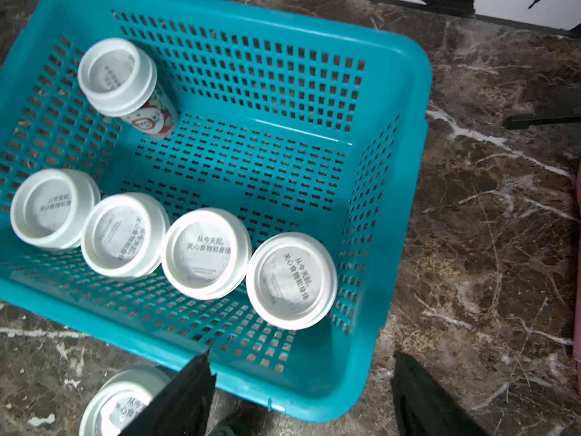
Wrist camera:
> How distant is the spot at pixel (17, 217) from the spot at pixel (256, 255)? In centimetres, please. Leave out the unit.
21.8
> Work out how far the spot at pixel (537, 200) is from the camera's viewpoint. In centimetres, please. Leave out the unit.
25.5
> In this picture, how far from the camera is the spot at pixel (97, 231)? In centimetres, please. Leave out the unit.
21.7
